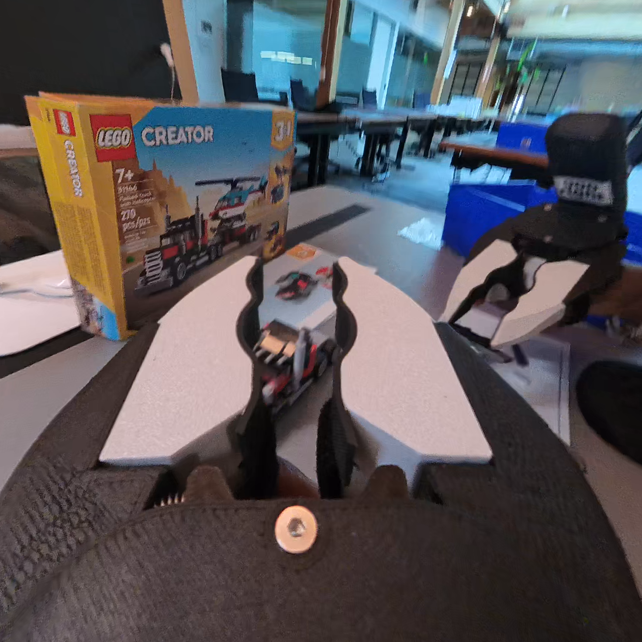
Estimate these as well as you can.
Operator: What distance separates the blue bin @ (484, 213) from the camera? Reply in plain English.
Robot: The blue bin @ (484, 213) appears at a camera distance of 52.1 cm.
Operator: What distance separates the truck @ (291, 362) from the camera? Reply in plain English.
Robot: The truck @ (291, 362) appears at a camera distance of 24.7 cm.
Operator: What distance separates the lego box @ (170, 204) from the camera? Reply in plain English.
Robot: The lego box @ (170, 204) appears at a camera distance of 28.8 cm.
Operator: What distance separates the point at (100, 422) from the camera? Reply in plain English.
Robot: The point at (100, 422) appears at a camera distance of 6.8 cm.
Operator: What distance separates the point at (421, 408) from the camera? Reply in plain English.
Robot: The point at (421, 408) appears at a camera distance of 7.5 cm.
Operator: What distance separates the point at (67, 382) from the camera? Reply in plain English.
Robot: The point at (67, 382) appears at a camera distance of 26.2 cm.
